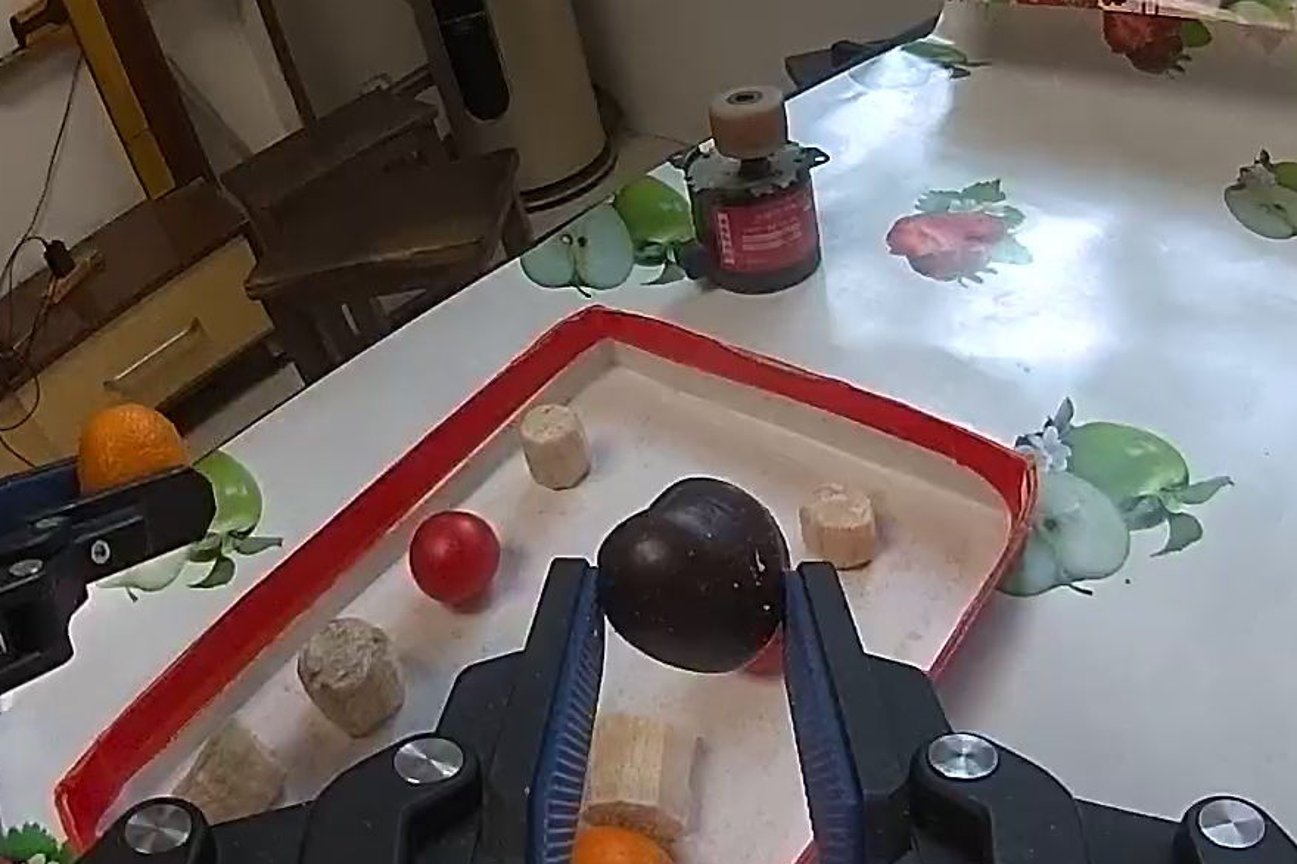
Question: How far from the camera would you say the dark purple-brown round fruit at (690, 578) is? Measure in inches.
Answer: 5 inches or so.

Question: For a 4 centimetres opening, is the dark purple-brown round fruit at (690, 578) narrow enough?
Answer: Yes.

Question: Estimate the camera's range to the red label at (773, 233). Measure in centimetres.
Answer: The red label at (773, 233) sits about 40 centimetres away.

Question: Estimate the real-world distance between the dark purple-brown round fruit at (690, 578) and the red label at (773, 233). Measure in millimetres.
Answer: Somewhere around 300 millimetres.

